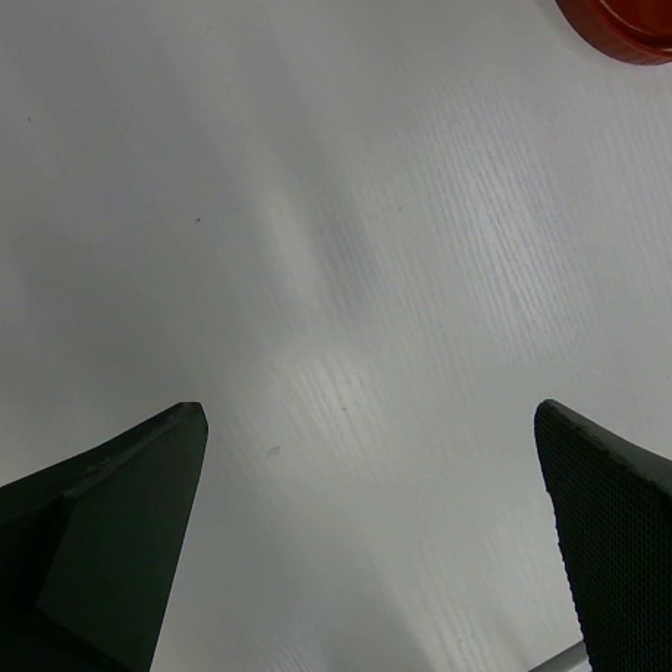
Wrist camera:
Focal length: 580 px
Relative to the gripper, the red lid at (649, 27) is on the right.
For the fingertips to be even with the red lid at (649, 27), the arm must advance 19 cm.
